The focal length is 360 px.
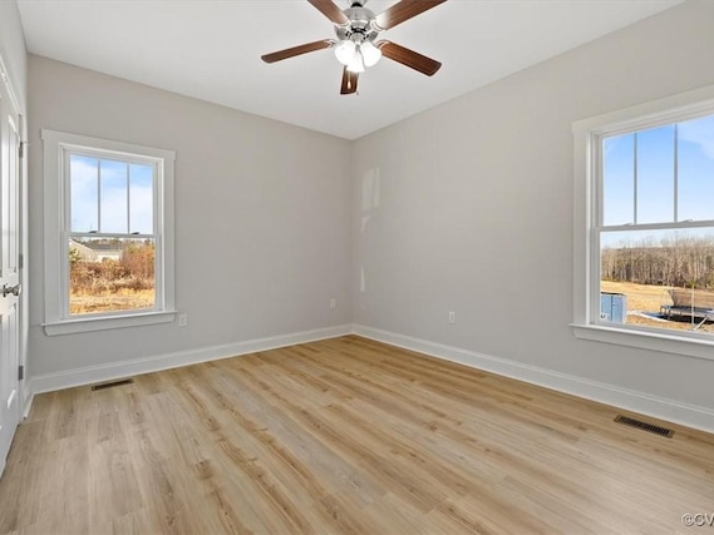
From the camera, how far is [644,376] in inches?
101

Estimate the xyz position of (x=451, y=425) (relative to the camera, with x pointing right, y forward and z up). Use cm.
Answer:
(63, 242, -106)

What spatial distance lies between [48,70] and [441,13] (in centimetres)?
322

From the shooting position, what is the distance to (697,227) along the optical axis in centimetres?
241

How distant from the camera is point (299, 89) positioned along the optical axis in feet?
11.9

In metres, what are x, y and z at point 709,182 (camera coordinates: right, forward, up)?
(2.32, 2.36, 0.56)

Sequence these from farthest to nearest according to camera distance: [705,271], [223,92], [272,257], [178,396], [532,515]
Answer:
[272,257], [223,92], [178,396], [705,271], [532,515]

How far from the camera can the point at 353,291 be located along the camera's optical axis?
17.0ft

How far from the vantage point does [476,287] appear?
3.66m

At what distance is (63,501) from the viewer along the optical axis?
5.55 feet

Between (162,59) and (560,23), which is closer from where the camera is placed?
(560,23)

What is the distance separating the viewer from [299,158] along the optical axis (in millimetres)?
4625

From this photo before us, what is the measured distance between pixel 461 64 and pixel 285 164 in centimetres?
230

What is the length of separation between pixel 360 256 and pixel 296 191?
124 cm

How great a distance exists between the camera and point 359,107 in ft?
13.3

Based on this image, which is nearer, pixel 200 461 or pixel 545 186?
pixel 200 461

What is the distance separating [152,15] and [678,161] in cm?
381

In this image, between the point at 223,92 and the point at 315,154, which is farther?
the point at 315,154

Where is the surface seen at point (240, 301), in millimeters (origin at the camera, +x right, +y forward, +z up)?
(-1341, 4156, -391)

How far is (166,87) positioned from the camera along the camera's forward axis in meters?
3.57

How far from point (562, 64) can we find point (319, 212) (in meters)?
3.04

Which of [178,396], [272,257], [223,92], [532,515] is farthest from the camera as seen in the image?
[272,257]

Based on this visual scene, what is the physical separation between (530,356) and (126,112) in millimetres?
4370
